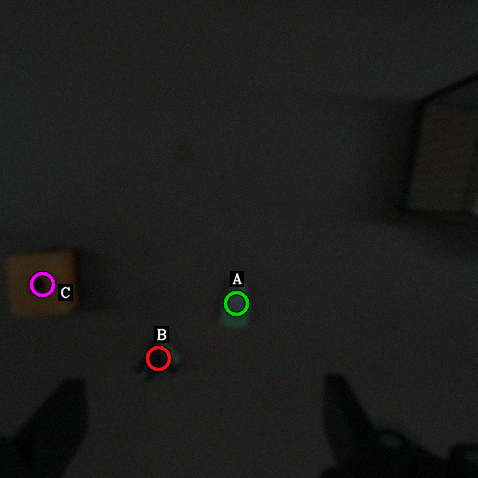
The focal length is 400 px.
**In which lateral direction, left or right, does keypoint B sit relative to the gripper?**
left

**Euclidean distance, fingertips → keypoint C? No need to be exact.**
409 mm

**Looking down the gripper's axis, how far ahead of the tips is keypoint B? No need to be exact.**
370 mm

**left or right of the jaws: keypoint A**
right

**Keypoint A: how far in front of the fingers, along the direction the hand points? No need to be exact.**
380 mm

